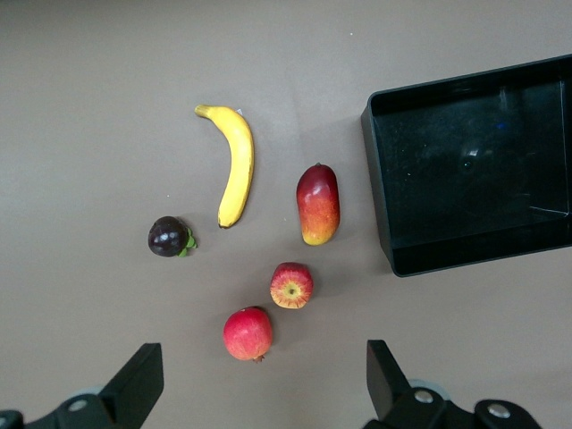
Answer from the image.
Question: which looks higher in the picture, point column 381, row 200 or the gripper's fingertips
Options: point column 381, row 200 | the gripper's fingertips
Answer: point column 381, row 200

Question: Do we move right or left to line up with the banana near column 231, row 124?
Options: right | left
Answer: left

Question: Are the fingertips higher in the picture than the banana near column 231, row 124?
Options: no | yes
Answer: no

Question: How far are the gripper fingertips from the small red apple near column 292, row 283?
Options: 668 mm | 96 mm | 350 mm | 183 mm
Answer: 350 mm

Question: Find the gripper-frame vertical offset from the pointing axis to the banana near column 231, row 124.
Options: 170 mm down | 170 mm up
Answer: 170 mm up

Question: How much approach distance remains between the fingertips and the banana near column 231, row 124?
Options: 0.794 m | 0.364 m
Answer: 0.364 m

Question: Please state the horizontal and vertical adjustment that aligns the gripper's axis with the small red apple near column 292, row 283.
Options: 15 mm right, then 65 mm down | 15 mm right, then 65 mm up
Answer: 15 mm right, then 65 mm down

